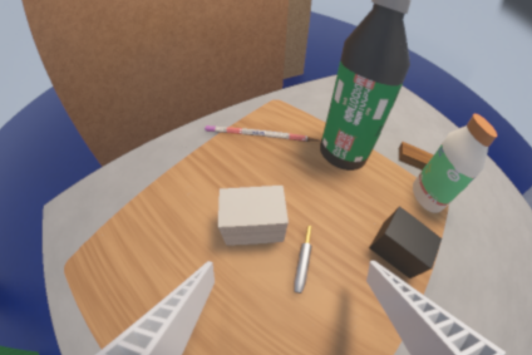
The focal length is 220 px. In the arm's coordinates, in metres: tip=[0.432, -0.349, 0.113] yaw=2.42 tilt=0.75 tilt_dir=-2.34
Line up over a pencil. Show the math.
Pencil: at (260, 133)
Where the gripper would land if it went straight down: (288, 283)
Offset right in the image ≈ -0.031 m
Offset up in the image ≈ 0.162 m
Image right, in the arm's axes = (cos(yaw), sin(yaw)) = (cos(2.42), sin(2.42)) = (-0.751, 0.661)
Image up, in the arm's axes = (-sin(yaw), cos(yaw)) = (-0.661, -0.751)
Move = offset right * image right + offset up * image up = -0.031 * (-0.751, 0.661) + 0.162 * (-0.661, -0.751) = (-0.084, -0.142) m
Goal = tip + move = (0.432, -0.349) + (-0.084, -0.142) = (0.348, -0.491) m
Length of the move = sqrt((-0.084)^2 + (-0.142)^2) = 0.165 m
Lined up before the move (within 0.02 m)? 0.165 >= 0.02, so no
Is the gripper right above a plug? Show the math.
Plug: at (303, 264)
Where the gripper would land if it went straight down: (288, 283)
Offset right in the image ≈ 0.011 m
Offset up in the image ≈ 0.013 m
Image right, in the arm's axes = (cos(yaw), sin(yaw)) = (cos(2.42), sin(2.42)) = (-0.751, 0.661)
Image up, in the arm's axes = (-sin(yaw), cos(yaw)) = (-0.661, -0.751)
Move = offset right * image right + offset up * image up = 0.011 * (-0.751, 0.661) + 0.013 * (-0.661, -0.751) = (-0.017, -0.002) m
Goal = tip + move = (0.432, -0.349) + (-0.017, -0.002) = (0.415, -0.351) m
Length of the move = sqrt((-0.017)^2 + (-0.002)^2) = 0.017 m
Lined up (within 0.02 m)? 0.017 < 0.02, so yes
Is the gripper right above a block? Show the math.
Block: at (252, 215)
Where the gripper would land if it went straight down: (288, 283)
Offset right in the image ≈ -0.028 m
Offset up in the image ≈ 0.041 m
Image right, in the arm's axes = (cos(yaw), sin(yaw)) = (cos(2.42), sin(2.42)) = (-0.751, 0.661)
Image up, in the arm's axes = (-sin(yaw), cos(yaw)) = (-0.661, -0.751)
Move = offset right * image right + offset up * image up = -0.028 * (-0.751, 0.661) + 0.041 * (-0.661, -0.751) = (-0.006, -0.049) m
Goal = tip + move = (0.432, -0.349) + (-0.006, -0.049) = (0.426, -0.398) m
Length of the move = sqrt((-0.006)^2 + (-0.049)^2) = 0.049 m
Lined up (within 0.02 m)? 0.049 >= 0.02, so no
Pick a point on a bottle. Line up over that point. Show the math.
Bottle: at (367, 82)
Where the gripper would land if it went straight down: (288, 283)
Offset right in the image ≈ 0.054 m
Offset up in the image ≈ 0.121 m
Image right, in the arm's axes = (cos(yaw), sin(yaw)) = (cos(2.42), sin(2.42)) = (-0.751, 0.661)
Image up, in the arm's axes = (-sin(yaw), cos(yaw)) = (-0.661, -0.751)
Move = offset right * image right + offset up * image up = 0.054 * (-0.751, 0.661) + 0.121 * (-0.661, -0.751) = (-0.121, -0.055) m
Goal = tip + move = (0.432, -0.349) + (-0.121, -0.055) = (0.311, -0.404) m
Length of the move = sqrt((-0.121)^2 + (-0.055)^2) = 0.133 m
Lined up before the move (within 0.02 m)? 0.133 >= 0.02, so no
